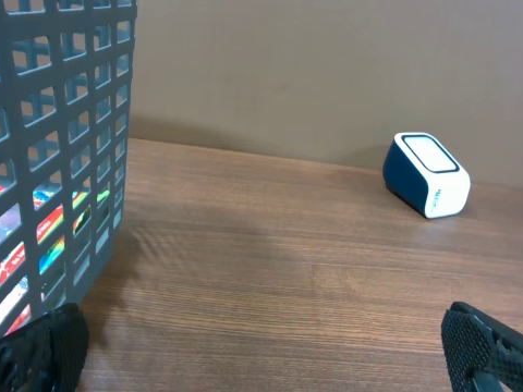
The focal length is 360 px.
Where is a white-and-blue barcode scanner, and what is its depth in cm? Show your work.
Pixel: (426, 178)
Opposite edges: (390, 147), (464, 203)
Apparent span = sqrt((464 - 390)^2 + (203 - 147)^2) = 93 px
Physical span: about 13.6 cm
Depth = focal length * physical span / apparent span = 360 * 13.6 / 93 = 52.6 cm
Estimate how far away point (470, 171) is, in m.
0.66
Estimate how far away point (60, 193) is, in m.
0.20
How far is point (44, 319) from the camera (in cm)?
8.0
